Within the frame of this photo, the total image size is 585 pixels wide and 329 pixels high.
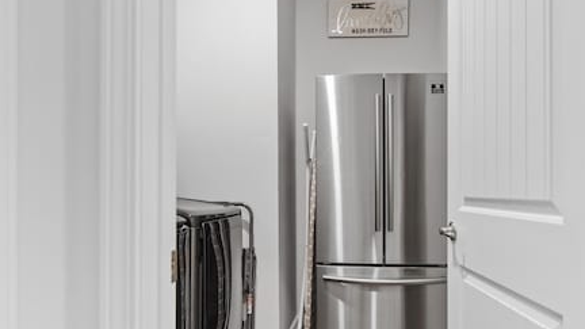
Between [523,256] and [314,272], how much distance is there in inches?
90.5

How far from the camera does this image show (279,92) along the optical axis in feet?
11.2

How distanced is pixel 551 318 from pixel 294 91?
3.17 metres

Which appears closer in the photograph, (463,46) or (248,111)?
(463,46)

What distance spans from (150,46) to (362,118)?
2.36 metres

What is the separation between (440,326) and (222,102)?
5.72ft

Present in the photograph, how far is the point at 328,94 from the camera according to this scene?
10.8 feet

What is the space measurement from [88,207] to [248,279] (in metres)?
2.34

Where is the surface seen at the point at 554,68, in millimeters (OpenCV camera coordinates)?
(494, -181, 1110)

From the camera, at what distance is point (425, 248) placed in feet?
10.5

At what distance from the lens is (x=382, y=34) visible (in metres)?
4.14

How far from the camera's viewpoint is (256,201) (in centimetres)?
333

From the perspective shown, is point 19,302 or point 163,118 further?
point 163,118

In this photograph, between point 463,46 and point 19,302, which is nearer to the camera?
point 19,302

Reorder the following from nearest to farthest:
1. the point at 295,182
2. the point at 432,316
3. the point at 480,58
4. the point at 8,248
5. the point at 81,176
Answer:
the point at 8,248, the point at 81,176, the point at 480,58, the point at 432,316, the point at 295,182

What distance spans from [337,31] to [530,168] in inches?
122

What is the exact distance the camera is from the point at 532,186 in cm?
120

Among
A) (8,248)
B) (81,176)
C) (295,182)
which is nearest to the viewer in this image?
(8,248)

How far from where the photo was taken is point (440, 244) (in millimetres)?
3211

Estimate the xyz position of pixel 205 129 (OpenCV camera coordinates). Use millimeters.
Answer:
(-501, -201, 3396)

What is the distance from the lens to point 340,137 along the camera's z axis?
10.7ft

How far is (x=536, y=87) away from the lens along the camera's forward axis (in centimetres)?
119

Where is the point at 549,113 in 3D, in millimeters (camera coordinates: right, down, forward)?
(494, -99, 1131)
